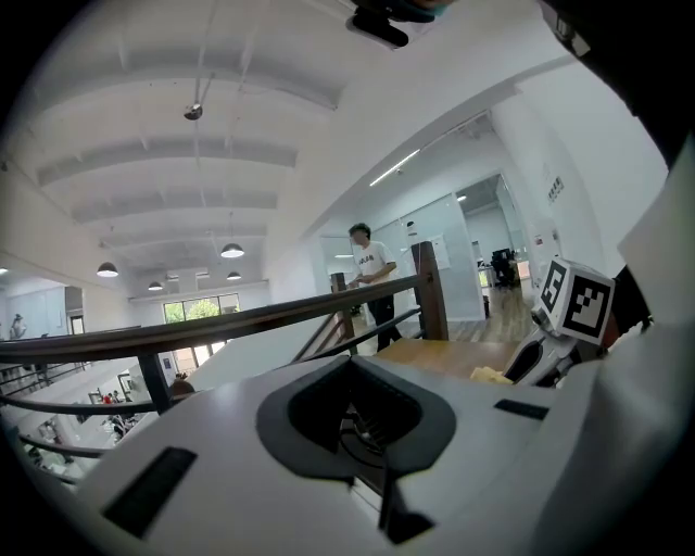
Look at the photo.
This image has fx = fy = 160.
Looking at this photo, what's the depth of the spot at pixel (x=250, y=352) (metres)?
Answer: 1.60
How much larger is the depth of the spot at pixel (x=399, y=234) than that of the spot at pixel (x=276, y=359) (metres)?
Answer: 1.81
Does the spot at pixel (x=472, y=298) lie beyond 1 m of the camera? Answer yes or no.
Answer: Yes.
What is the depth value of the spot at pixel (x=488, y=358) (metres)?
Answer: 0.38
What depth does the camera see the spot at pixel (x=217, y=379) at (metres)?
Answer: 1.28
